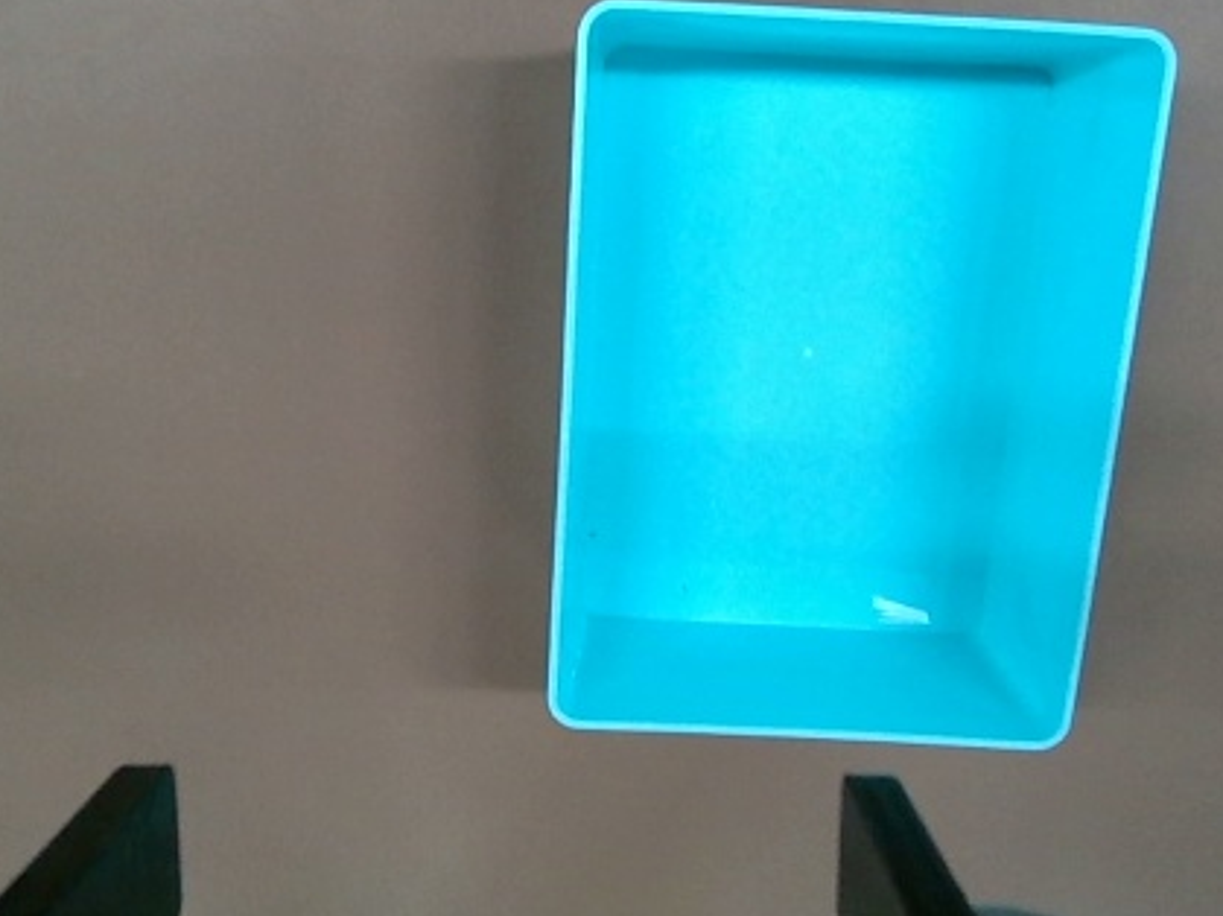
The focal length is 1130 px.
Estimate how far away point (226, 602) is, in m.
0.608
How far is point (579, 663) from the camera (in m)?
0.565
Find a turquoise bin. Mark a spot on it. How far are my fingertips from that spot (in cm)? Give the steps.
Where the fingertips would meet: pixel (518, 794), depth ≈ 16.4 cm
Turquoise bin: pixel (862, 231), depth ≈ 56.1 cm
Forward = object depth - fingertip depth = 56.1 - 16.4 = 39.7 cm
Right of the fingertips ≈ 14.4 cm
Down from the fingertips ≈ -13.5 cm
Total distance = √(forward² + right² + down²) = √(39.7² + 14.4² + (-13.5)²) = 44.3 cm
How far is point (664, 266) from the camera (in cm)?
56.6
